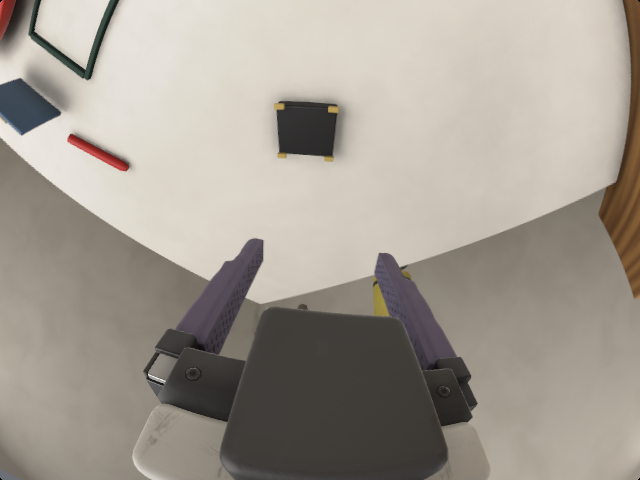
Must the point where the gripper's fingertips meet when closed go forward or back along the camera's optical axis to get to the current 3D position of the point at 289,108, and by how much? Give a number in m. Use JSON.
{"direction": "forward", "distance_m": 0.039}

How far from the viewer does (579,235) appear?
0.831 meters

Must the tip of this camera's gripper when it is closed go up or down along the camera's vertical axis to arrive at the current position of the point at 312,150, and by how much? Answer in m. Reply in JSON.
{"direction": "up", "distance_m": 0.109}

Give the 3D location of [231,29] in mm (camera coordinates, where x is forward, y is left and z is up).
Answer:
(148, 80, 191)

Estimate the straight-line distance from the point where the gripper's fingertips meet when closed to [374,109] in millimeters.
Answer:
160

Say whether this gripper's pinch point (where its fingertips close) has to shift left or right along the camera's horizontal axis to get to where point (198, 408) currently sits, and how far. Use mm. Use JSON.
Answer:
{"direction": "left", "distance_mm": 28}

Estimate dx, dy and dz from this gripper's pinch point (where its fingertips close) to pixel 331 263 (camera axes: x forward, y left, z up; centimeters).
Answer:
(30.4, -2.2, -3.5)

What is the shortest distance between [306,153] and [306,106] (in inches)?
2.23

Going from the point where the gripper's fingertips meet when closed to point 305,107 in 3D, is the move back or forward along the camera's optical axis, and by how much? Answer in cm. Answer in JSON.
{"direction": "forward", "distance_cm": 3.8}

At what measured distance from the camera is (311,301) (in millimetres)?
2124

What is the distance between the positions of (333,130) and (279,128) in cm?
5.5

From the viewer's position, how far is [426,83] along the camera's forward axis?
0.181 m

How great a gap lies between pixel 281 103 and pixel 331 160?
0.083m

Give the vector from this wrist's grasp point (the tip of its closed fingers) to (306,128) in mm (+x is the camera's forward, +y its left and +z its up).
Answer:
(57, 14, 125)

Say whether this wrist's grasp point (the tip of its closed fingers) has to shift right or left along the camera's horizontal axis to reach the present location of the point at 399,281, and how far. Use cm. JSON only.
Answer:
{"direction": "right", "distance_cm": 4.4}

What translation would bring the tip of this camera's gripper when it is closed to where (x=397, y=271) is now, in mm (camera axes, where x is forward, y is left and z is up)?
(-28, -47, -7)

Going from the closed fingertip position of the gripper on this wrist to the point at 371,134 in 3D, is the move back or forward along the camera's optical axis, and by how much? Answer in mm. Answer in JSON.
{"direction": "forward", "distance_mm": 71}

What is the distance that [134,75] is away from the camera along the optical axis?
17.0 centimetres

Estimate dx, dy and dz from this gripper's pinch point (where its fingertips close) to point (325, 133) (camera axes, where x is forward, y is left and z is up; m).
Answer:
(0.061, -0.005, 0.120)

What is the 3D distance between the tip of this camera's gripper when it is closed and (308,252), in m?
0.278
